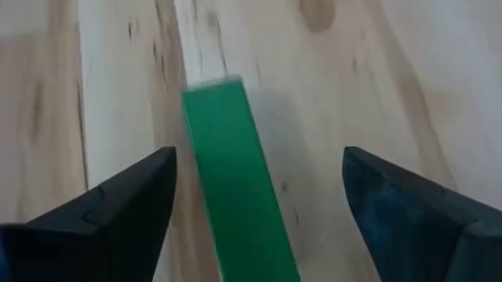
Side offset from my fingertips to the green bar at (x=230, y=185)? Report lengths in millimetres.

left 11

